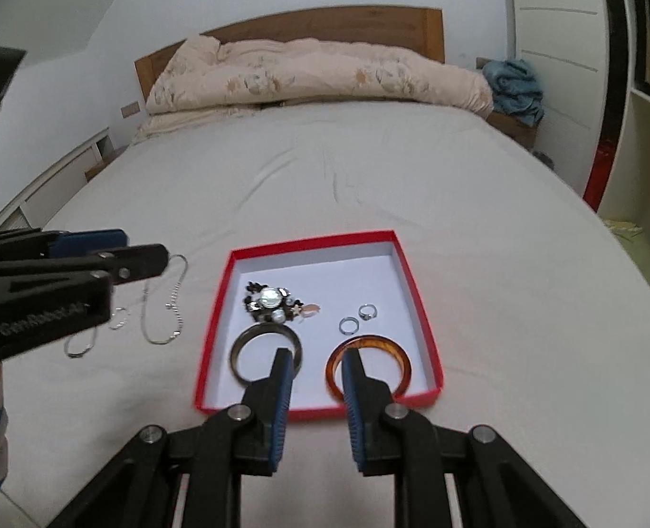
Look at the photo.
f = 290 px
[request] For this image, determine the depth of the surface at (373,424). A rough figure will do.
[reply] 8 cm
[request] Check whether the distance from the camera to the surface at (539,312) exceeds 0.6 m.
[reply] no
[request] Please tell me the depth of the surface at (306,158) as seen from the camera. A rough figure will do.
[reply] 66 cm
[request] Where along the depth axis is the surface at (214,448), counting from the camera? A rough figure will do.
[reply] 6 cm
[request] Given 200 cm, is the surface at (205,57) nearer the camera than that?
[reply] yes
